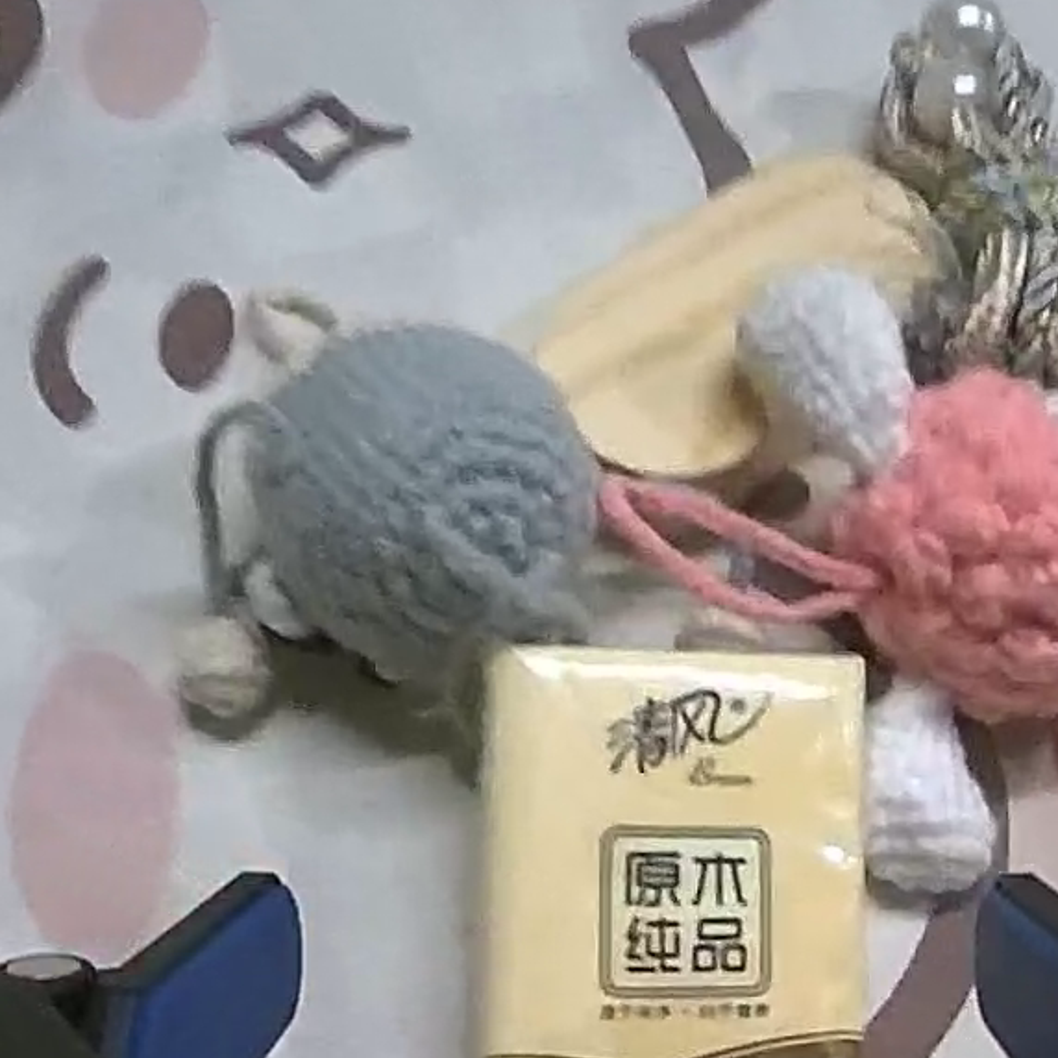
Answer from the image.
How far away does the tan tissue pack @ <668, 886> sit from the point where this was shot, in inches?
7.1 inches
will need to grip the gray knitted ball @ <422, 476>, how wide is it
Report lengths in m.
0.048 meters
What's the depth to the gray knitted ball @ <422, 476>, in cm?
18.3 centimeters
